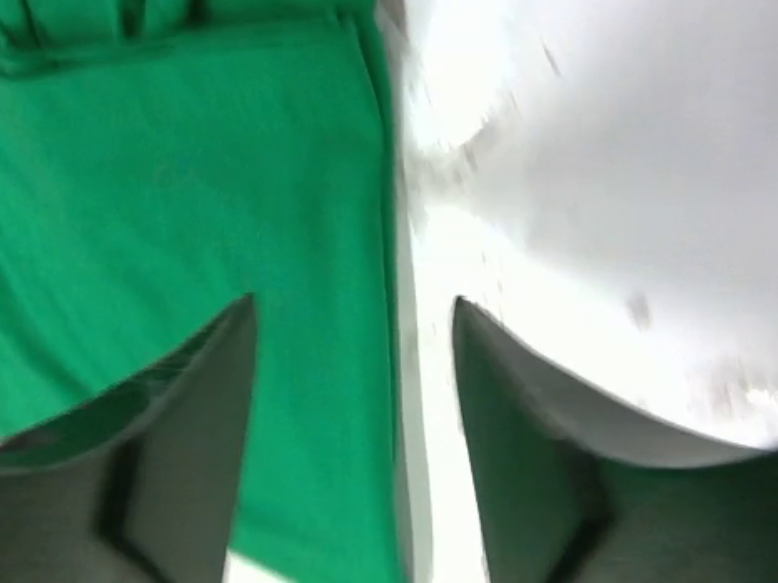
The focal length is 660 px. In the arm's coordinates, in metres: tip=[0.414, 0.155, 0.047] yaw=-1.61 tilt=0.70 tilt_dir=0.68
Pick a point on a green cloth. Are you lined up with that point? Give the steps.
Green cloth: pixel (127, 50)
Going straight down, the gripper lands at: (419, 256)
Gap right in the image ≈ -0.090 m
Gap up in the image ≈ 0.053 m
Image right, in the arm's axes = (cos(yaw), sin(yaw)) = (cos(-1.61), sin(-1.61)) = (-0.039, -0.999)
Image up, in the arm's axes = (-sin(yaw), cos(yaw)) = (0.999, -0.039)
Move = gap right × image right + gap up × image up = -0.090 × (-0.039, -0.999) + 0.053 × (0.999, -0.039) = (0.056, 0.088) m
New position = tip + move = (0.414, 0.155) + (0.056, 0.088) = (0.470, 0.243) m
Distance to move = √(0.056² + 0.088²) = 0.104 m
Lined up (within 0.02 m)? 0.104 ≥ 0.02, so no
